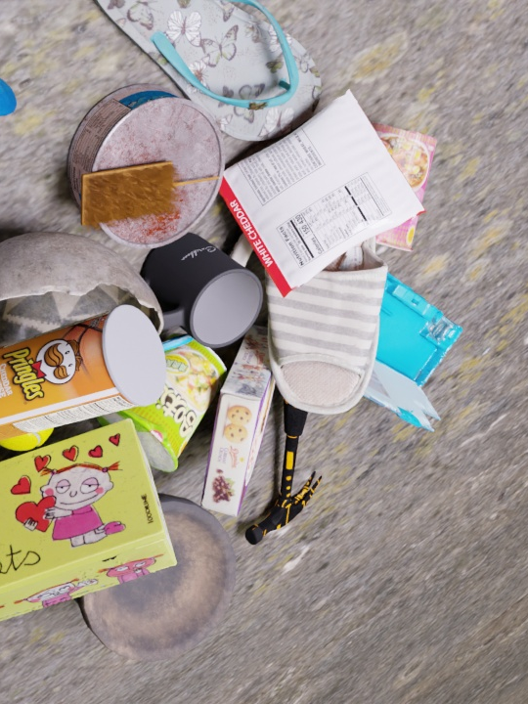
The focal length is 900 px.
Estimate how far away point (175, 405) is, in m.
0.82
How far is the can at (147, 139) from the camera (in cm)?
75.8
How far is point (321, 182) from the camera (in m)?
0.78
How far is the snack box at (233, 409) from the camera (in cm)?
91.7
